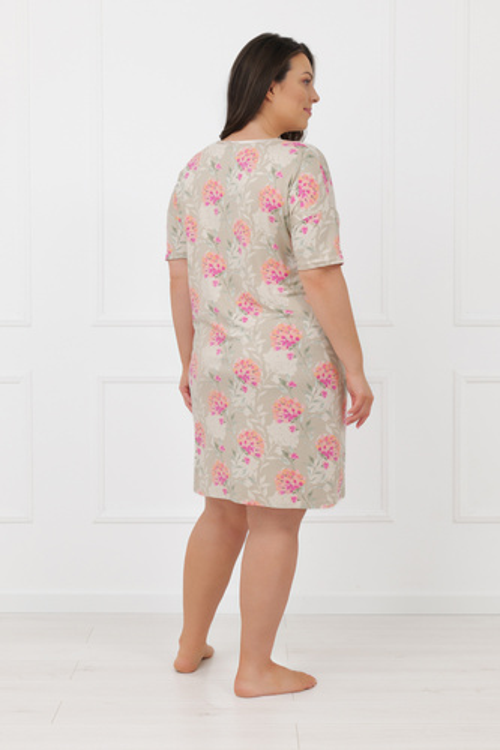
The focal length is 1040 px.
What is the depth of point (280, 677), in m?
2.685
